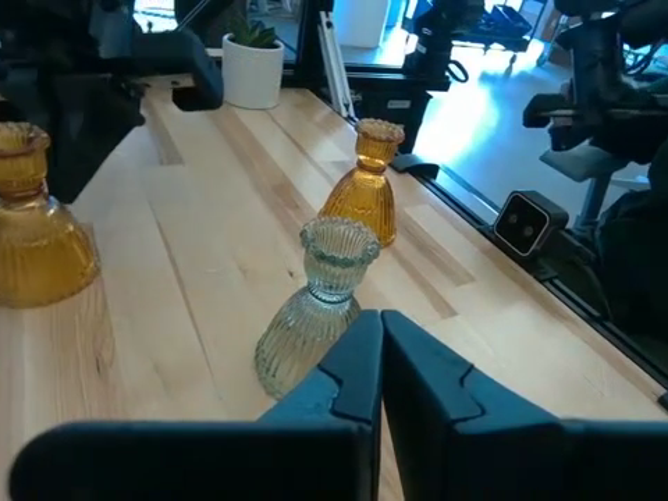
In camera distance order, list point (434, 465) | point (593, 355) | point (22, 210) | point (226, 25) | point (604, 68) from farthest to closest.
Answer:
point (226, 25)
point (604, 68)
point (593, 355)
point (22, 210)
point (434, 465)

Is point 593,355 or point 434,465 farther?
point 593,355

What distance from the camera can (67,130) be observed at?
284mm

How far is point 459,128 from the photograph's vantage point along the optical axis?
315.5 cm

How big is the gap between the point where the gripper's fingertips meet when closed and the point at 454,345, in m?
0.216

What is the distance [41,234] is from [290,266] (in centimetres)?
16.3

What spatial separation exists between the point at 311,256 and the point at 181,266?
14.8cm

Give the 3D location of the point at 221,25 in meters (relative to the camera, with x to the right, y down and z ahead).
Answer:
(-0.156, -0.313, 0.629)

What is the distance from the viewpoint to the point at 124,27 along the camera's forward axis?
0.274 metres

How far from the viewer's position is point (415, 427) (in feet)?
0.245

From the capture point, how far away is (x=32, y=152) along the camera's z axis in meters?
0.246

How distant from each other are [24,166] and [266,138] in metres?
0.313

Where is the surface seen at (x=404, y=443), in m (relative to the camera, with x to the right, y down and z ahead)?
(0.013, 0.035, 0.081)

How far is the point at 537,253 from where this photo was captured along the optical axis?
0.392 m

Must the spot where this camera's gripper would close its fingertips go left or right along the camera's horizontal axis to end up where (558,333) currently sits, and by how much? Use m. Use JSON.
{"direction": "right", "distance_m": 0.158}

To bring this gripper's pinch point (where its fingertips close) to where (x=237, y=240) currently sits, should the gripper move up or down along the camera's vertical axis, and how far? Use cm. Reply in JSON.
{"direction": "up", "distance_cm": 2.9}

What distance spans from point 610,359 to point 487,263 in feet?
0.393

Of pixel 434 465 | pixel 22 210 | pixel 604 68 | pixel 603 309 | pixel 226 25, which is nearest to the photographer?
pixel 434 465

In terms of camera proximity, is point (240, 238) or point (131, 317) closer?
point (131, 317)

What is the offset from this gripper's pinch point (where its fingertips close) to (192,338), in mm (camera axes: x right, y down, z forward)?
(-98, 34, 166)

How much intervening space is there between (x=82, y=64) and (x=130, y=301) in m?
0.148

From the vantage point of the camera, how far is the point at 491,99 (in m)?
3.842

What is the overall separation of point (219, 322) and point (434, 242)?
0.210m

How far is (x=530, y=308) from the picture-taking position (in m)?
0.356

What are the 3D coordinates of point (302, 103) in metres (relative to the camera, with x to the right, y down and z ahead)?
(-0.045, -0.210, 0.648)

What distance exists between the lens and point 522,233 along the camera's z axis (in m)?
0.392

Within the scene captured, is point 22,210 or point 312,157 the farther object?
point 312,157
